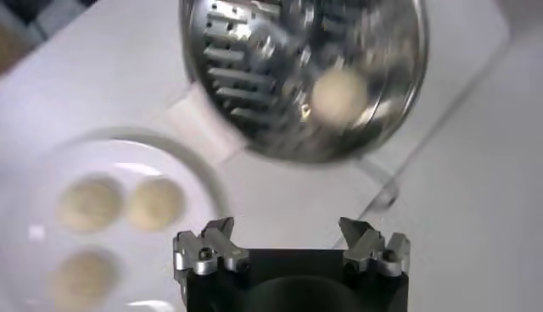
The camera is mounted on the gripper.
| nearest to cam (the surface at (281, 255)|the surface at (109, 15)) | the surface at (281, 255) |
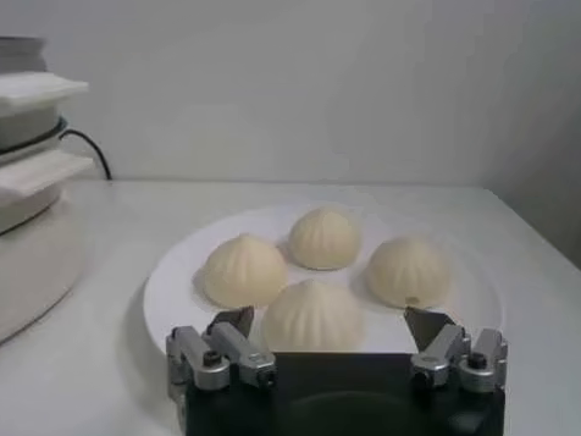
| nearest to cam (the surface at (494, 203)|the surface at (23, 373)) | the surface at (23, 373) |
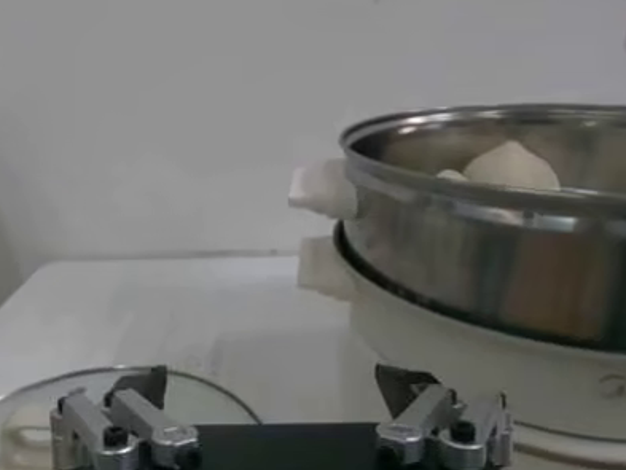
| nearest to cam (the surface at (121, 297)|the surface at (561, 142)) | the surface at (561, 142) |
